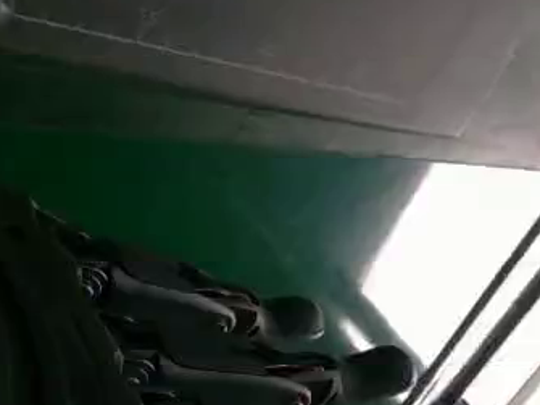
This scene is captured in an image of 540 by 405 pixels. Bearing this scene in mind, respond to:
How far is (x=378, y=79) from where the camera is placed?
0.996 feet

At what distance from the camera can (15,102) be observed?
230 mm

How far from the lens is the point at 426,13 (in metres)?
0.29

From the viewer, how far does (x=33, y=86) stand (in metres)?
0.23

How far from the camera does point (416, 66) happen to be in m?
0.31

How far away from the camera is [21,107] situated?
23.4 cm
